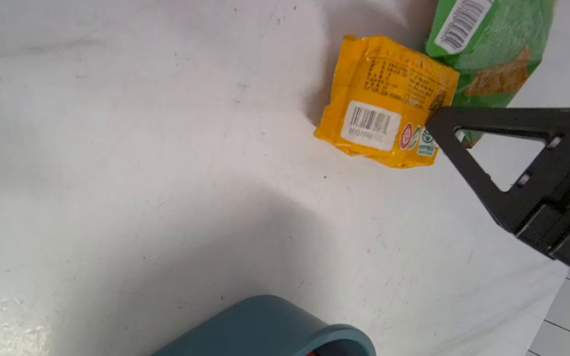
Range to the surface at (399,241) (centimetres)?
=> It's roughly 32.9 centimetres from the lens.
How far does the surface at (130,213) lie from the point of view of this shot (centimetres)?
=> Close to 15.9 centimetres.
Compute the norm of the vector from the surface at (250,81) to the surface at (487,113). Report lengths in centimetres.
=> It comes to 12.8 centimetres.
depth of the surface at (487,113)
Report lengths in centimetres.
=> 22.9 centimetres, roughly.
Estimate how far from the lens the surface at (359,118) is. Report lengths in centimetres.
=> Estimated at 21.8 centimetres.
Give me the direct distance from the surface at (399,241) to the surface at (359,118). Report lengths in centimetres.
=> Around 14.8 centimetres, point to point.
Taking 9.1 centimetres as the threshold, is the surface at (365,41) beyond it from the camera? Return a boolean.
=> true
